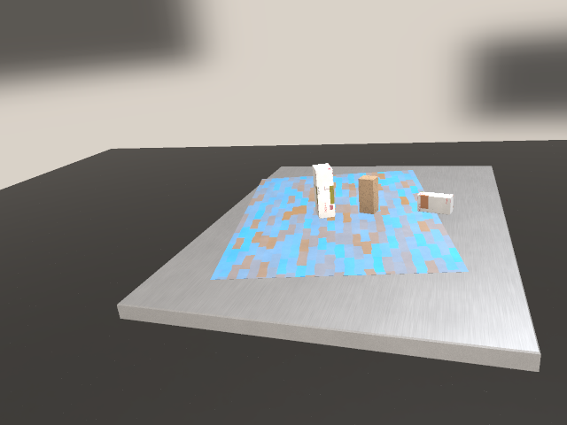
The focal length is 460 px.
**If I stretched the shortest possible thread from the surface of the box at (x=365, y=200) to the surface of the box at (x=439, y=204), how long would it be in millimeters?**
84

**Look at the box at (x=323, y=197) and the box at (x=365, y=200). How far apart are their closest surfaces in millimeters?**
57

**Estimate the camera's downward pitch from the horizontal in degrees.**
20

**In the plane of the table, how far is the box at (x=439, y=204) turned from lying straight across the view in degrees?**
32

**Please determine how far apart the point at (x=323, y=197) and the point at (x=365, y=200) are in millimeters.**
94

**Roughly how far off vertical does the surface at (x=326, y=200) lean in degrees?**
0

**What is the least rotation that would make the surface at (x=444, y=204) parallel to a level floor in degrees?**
90

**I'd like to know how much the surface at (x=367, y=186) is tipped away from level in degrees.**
90

